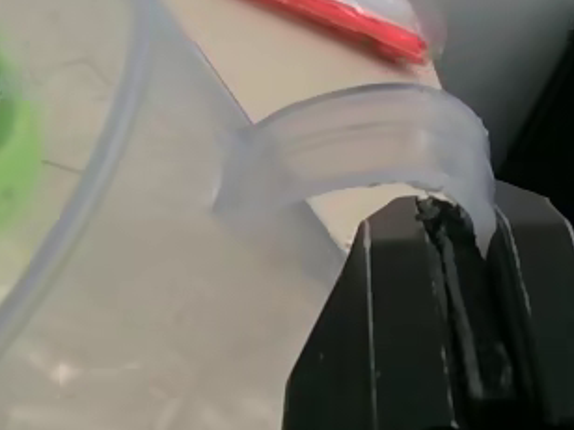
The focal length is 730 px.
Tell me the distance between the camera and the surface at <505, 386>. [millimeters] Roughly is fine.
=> 58 millimetres
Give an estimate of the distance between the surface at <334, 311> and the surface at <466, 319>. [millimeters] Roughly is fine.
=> 12 millimetres
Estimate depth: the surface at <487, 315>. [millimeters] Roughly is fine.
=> 64 millimetres
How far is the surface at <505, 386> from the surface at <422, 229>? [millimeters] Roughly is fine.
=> 19 millimetres
